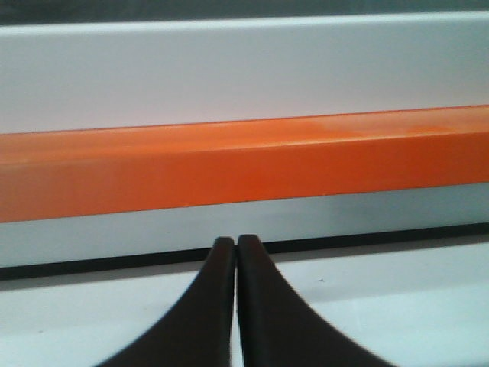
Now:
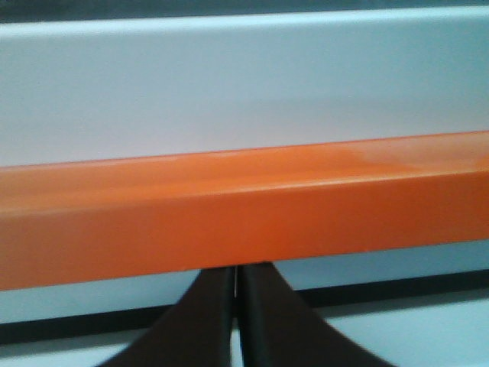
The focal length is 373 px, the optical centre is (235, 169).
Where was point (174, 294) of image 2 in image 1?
[175, 242]
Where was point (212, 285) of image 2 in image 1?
on the gripper
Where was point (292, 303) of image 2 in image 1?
on the gripper
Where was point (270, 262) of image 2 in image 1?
on the gripper
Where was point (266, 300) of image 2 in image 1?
on the gripper
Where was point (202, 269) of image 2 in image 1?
on the gripper
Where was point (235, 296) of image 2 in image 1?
on the gripper
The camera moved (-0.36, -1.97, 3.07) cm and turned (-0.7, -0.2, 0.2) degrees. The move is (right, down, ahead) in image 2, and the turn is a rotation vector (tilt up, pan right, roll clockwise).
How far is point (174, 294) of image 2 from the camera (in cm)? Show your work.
In image 1: (175, 242)
Lens distortion: small
With the camera's turn undone = (175, 242) rotated by (0.7, 0.2, -0.2) degrees = (177, 237)
Shift in y = 237 - 294 = -57 px
Pixels from centre = 237 - 169 = 68 px
Depth = (focal length * move down - pixels from centre * move ahead) / shift = (373 * (-1.97) - 68 * 3.07) / (-57) = (-734.81 - 208.76) / (-57) = -943.57 / (-57) = 16.6 cm
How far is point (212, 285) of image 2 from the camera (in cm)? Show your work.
In image 1: it moves with the camera, so can't triangulate
Estimated depth ~ 8.6 cm
